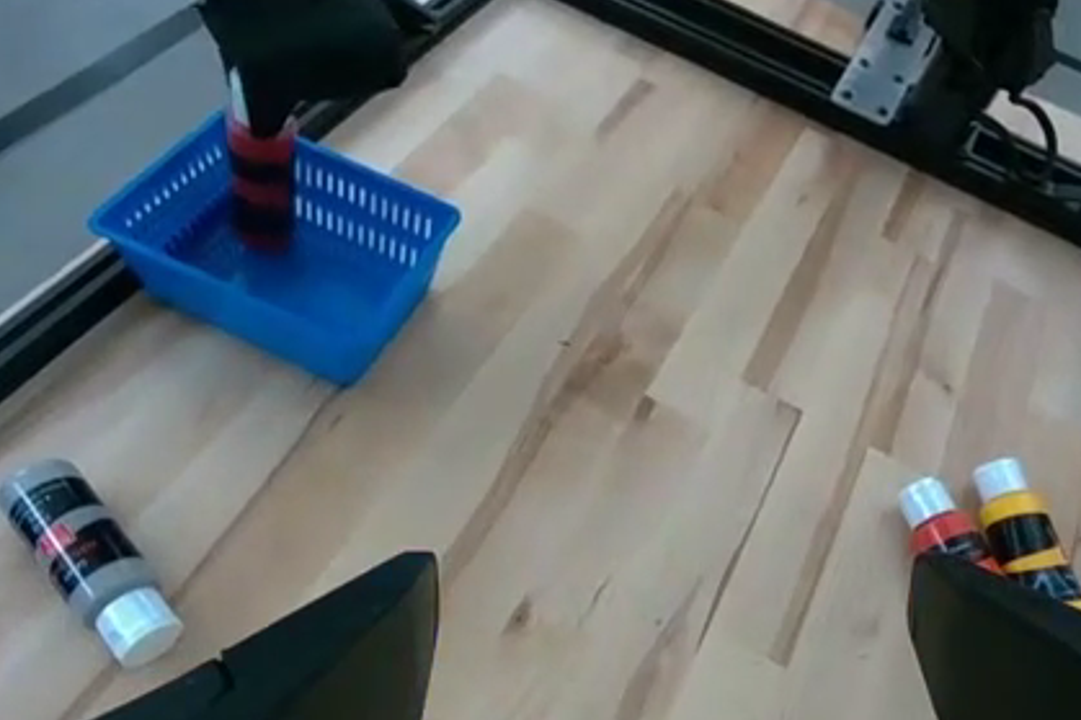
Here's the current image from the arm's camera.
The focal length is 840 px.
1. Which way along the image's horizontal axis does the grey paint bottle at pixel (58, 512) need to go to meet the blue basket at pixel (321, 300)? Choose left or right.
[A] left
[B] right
B
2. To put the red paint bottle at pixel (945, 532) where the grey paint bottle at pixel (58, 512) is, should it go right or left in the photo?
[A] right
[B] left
B
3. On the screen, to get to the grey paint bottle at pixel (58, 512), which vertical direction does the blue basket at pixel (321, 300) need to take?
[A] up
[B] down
B
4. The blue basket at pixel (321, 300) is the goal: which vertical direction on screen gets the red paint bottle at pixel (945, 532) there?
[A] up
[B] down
A
